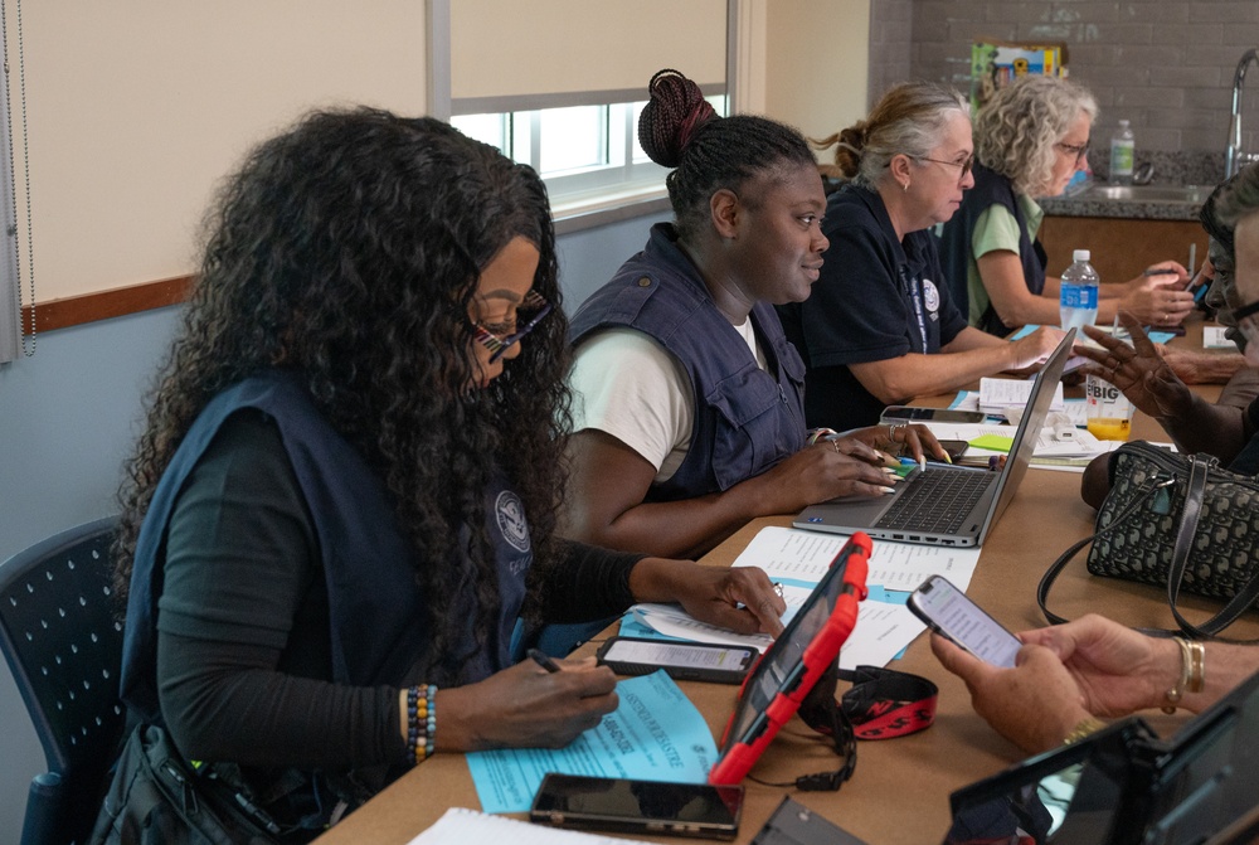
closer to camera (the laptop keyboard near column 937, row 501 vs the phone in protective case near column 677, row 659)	The phone in protective case.
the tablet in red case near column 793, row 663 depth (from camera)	6 feet.
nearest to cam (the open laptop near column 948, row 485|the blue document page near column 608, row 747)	The blue document page.
